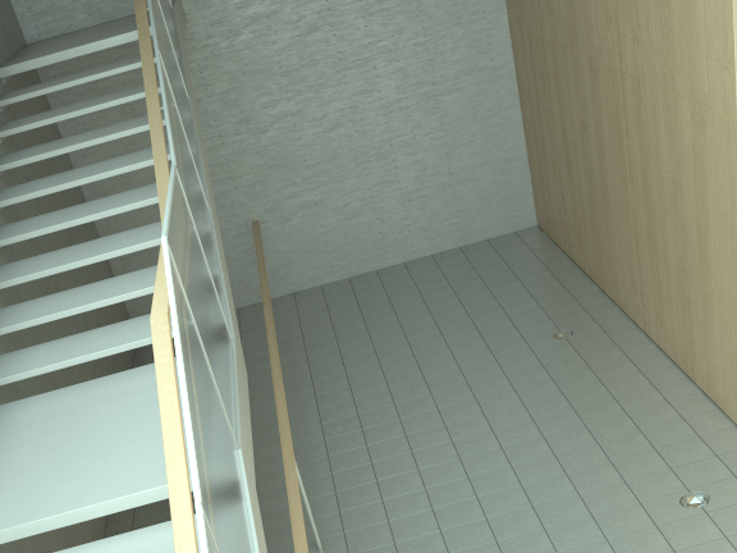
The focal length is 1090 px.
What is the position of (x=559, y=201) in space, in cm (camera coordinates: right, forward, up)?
(193, 1176, 70)

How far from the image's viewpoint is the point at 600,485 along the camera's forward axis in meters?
7.32

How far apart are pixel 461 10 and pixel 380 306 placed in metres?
3.00

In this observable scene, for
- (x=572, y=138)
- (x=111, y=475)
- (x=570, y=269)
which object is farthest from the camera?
(x=570, y=269)

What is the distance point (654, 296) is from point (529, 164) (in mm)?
4053

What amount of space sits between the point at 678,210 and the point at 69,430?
451 cm

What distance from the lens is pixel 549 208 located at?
484 inches

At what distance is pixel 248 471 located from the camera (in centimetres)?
523

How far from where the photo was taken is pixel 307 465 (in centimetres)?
869

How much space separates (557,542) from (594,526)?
27 centimetres

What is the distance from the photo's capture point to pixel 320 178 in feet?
41.5

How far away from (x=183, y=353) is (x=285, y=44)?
831 centimetres

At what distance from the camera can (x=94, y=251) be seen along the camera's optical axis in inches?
308

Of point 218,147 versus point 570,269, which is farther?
point 218,147

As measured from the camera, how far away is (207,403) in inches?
182

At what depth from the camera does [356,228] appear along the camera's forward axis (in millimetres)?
12849

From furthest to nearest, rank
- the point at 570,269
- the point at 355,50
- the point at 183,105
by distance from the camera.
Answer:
the point at 355,50 → the point at 570,269 → the point at 183,105

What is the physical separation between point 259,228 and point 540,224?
3124mm

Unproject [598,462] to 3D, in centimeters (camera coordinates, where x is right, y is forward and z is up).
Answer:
(161, 763, -125)

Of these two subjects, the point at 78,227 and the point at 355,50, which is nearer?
the point at 78,227

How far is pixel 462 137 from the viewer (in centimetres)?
1274

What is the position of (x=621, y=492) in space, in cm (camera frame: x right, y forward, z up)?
(169, 718, -137)

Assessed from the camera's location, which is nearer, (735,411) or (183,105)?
(735,411)
